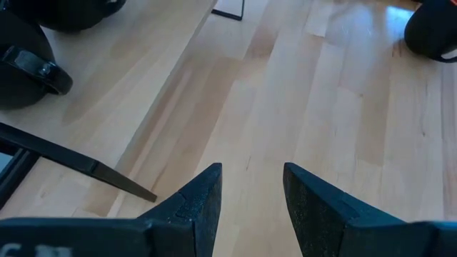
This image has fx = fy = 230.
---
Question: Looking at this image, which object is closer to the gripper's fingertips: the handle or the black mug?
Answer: handle

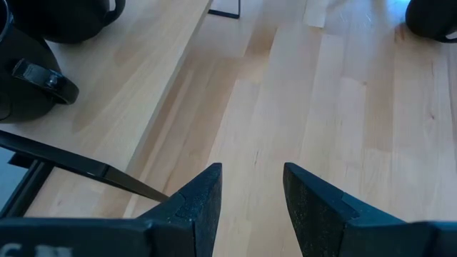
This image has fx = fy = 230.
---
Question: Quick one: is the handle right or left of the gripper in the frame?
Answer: left

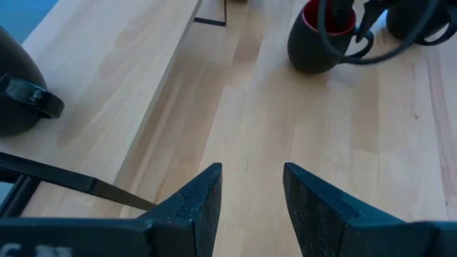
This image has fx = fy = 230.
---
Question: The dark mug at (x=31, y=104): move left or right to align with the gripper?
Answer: right

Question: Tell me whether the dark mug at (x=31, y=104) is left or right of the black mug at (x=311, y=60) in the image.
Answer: left

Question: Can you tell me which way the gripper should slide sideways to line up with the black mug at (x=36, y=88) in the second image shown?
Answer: left

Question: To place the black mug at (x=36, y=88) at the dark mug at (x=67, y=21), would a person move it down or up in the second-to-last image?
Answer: up

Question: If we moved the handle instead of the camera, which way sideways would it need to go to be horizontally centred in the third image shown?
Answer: right

